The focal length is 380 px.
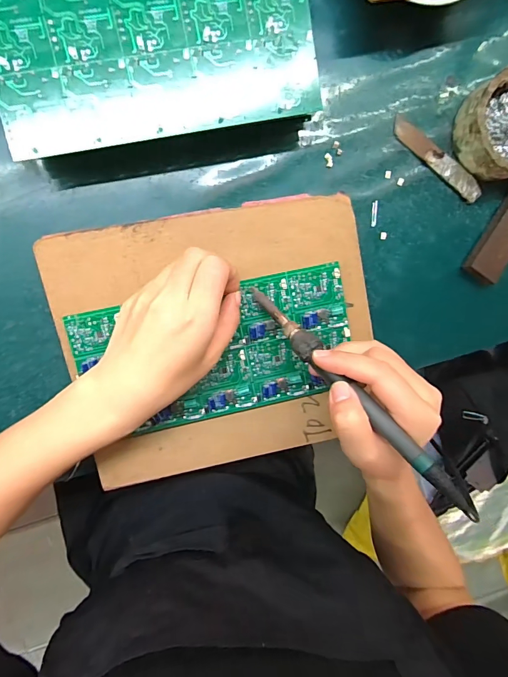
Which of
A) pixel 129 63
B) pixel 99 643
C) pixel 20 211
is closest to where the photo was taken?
pixel 99 643

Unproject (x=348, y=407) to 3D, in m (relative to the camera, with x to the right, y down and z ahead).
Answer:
(0.059, 0.043, 0.234)

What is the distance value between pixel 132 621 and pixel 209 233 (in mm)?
277

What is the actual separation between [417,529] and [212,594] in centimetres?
18.9

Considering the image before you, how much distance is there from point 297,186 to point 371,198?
6.9cm

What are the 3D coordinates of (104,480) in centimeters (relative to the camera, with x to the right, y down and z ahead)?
(-13.0, 12.3, 32.6)

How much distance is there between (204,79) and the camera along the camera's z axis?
271 millimetres

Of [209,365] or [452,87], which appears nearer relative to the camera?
[209,365]

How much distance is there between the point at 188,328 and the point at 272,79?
0.645 feet

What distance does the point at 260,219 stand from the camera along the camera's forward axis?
0.309m

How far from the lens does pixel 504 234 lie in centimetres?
34.2

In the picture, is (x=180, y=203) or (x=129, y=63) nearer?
(x=129, y=63)

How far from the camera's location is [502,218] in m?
0.341

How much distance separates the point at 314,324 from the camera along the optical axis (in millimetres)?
312

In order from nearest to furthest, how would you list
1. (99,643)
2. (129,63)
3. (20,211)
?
(99,643) < (129,63) < (20,211)

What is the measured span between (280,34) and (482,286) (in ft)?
0.916

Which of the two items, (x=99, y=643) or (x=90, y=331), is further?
(x=90, y=331)

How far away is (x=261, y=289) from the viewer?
1.015 ft

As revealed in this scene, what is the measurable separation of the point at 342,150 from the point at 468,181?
0.397 ft

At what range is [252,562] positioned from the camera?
303mm

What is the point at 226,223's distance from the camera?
12.15 inches

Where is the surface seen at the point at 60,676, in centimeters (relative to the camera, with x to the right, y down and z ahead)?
(-11.1, 19.3, 21.6)

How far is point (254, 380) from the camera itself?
12.58 inches
